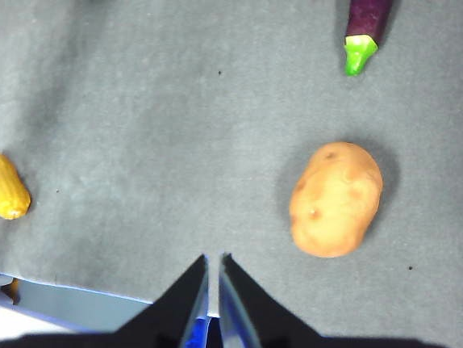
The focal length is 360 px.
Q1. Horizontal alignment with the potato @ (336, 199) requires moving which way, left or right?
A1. The potato @ (336, 199) is positioned to the gripper's right.

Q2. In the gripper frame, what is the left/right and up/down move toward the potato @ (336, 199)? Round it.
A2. To line the gripper up with the potato @ (336, 199) in its own frame, it should move 0.09 m to the right and 0.03 m down.

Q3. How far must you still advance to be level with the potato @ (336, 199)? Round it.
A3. Only counting the approach direction, the potato @ (336, 199) is forward of the fingertip plane by 0.13 m.

